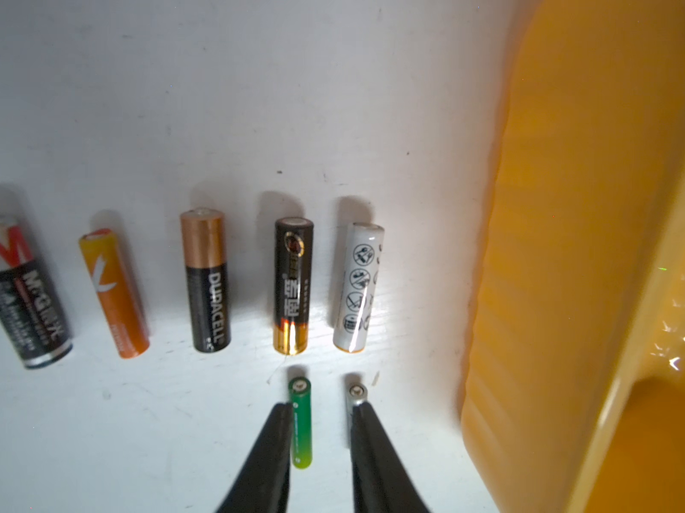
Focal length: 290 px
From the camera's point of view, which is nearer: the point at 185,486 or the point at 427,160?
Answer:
The point at 427,160
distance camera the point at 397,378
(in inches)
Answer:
5.7 inches
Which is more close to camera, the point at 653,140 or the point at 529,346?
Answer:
The point at 653,140
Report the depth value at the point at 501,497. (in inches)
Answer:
4.9 inches
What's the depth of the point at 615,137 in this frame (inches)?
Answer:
2.8 inches
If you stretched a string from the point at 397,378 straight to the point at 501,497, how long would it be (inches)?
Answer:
2.2 inches
